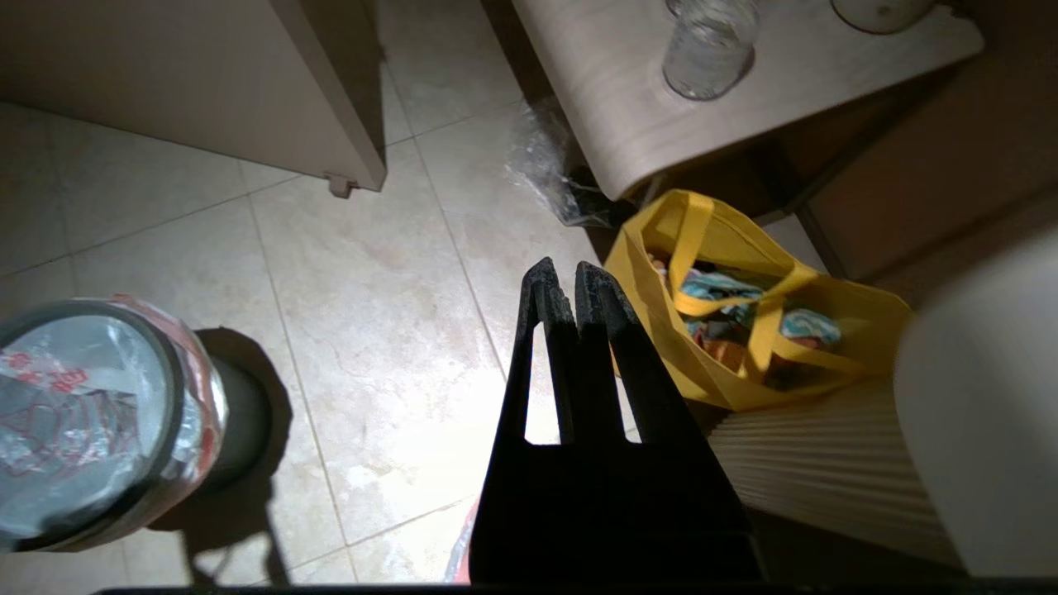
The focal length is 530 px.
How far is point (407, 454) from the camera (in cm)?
81.2
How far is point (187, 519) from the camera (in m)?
0.792
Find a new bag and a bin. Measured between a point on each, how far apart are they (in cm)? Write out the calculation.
New bag: pixel (74, 414), depth ≈ 61.0 cm
Bin: pixel (169, 388), depth ≈ 57.1 cm
Gap across the image ≈ 14.2 cm
Depth gap = 61.0 - 57.1 = 3.9 cm
Total distance = √(gap across the image² + depth gap²) = √(14.2² + 3.9²) = 14.7 cm
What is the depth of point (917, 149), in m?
0.638
